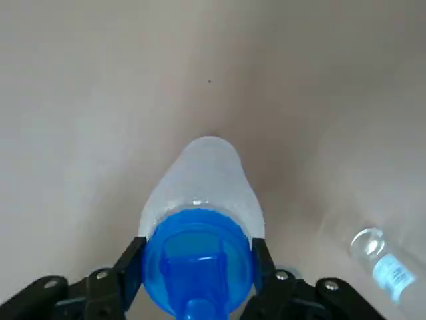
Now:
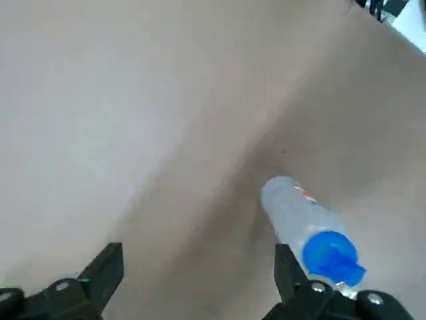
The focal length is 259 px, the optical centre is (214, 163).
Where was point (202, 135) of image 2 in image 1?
[94, 92]
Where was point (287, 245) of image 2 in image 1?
on the gripper
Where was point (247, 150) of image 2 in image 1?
[160, 94]
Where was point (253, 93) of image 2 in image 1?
[140, 11]
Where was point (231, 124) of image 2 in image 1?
[127, 65]
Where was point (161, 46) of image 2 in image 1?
out of view
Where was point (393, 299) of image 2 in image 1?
on the gripper
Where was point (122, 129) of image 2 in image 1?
out of view
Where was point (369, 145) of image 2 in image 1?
[331, 32]
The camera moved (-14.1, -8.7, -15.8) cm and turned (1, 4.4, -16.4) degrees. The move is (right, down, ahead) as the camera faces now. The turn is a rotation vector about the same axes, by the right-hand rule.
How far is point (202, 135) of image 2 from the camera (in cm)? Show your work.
Match in image 1: (94, 92)
Lens distortion: small
Without the rotation = (94, 92) rotated by (-1, -4.4, 16.4) degrees = (95, 60)
Shift in x = 95 - 202 = -107 px
Pixels from centre = 95 - 214 = -119 px
Depth = (focal length * move right - pixels from centre * move ahead) / shift = (259 * (-14.1) - (-119) * (-15.8)) / (-107) = (-3651.9 - 1880.2) / (-107) = -5532.1 / (-107) = 51.7 cm
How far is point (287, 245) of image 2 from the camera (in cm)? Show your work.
Match in image 1: it moves with the camera, so can't triangulate
Estimated depth: about 13.1 cm
